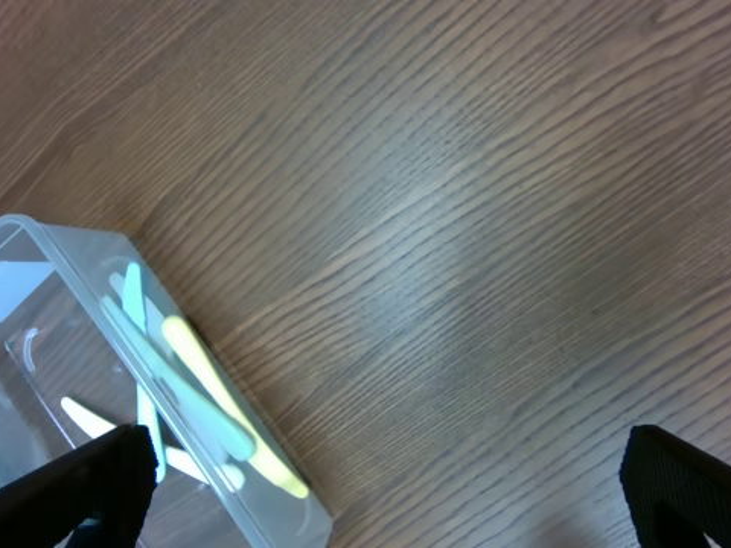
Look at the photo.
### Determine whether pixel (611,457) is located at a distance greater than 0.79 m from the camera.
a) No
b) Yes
a) No

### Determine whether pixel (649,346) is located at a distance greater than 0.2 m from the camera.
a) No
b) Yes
b) Yes

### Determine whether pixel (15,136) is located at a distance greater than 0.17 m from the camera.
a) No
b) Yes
b) Yes

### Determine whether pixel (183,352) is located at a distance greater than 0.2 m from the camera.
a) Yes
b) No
a) Yes

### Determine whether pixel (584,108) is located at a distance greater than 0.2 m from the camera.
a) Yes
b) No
a) Yes

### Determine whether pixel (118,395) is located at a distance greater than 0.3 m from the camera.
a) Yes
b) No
a) Yes

